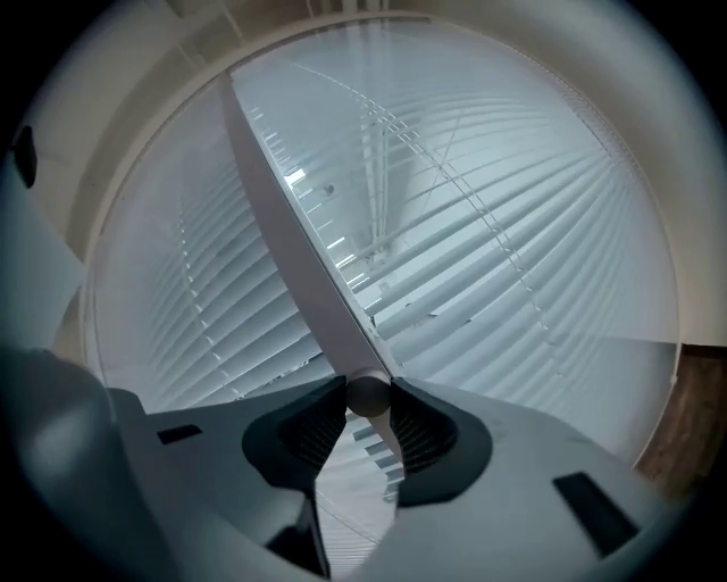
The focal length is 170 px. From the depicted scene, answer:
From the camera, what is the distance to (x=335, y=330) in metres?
0.11

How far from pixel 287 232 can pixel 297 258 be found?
23mm

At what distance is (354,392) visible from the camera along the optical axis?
98 mm

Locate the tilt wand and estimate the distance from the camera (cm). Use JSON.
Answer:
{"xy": [291, 216], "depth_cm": 12.0}

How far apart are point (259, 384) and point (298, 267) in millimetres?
116

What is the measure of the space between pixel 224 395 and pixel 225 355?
0.05m

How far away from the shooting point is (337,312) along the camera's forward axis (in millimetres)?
110

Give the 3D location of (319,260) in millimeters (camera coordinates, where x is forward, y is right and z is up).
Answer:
(114, -31, 20)

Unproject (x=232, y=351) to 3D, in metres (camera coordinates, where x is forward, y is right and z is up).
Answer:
(0.136, -0.128, -0.060)

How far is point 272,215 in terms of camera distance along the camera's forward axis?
12.1cm

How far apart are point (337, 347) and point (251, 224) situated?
0.456ft

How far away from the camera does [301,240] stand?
0.12 m

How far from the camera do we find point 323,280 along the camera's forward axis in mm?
113

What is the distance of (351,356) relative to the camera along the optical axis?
10.6cm

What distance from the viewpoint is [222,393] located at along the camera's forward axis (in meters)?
0.14
